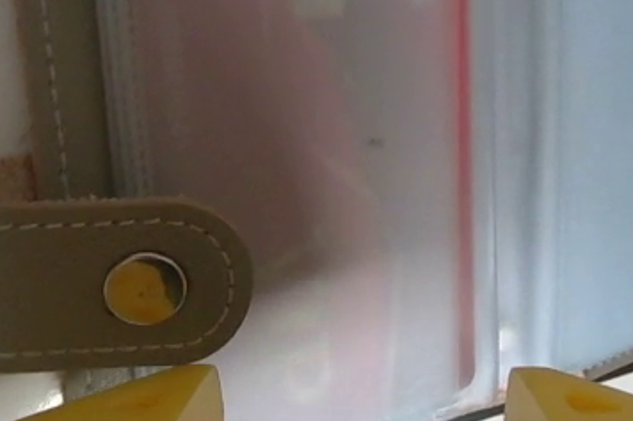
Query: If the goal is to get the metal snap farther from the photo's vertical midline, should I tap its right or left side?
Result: right
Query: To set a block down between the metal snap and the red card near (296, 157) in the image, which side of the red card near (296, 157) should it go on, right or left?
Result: left
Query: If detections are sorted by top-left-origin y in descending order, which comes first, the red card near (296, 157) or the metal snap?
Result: the metal snap
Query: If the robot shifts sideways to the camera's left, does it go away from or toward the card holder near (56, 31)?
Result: toward
